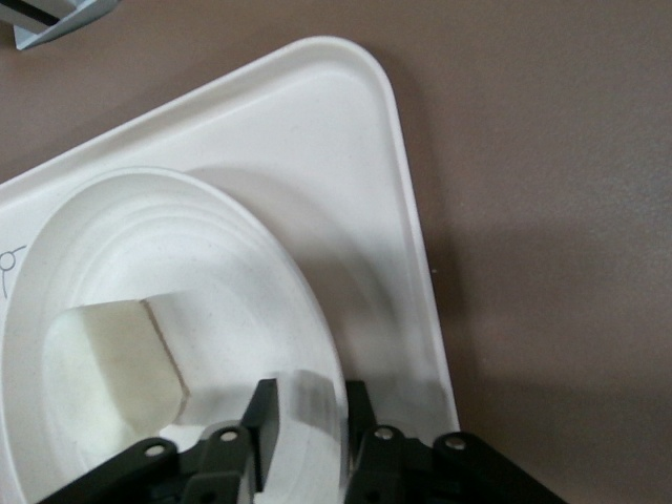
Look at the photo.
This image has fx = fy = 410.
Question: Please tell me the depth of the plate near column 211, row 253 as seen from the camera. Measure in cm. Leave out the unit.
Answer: 18.0

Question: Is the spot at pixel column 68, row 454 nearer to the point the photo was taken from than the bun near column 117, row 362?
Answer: No

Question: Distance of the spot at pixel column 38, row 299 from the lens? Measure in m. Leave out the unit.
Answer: 0.202

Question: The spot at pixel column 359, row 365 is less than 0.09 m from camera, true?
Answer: No

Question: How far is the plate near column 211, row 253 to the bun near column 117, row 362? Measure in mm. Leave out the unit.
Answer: 58

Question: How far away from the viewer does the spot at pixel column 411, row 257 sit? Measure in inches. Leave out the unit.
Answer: 5.9

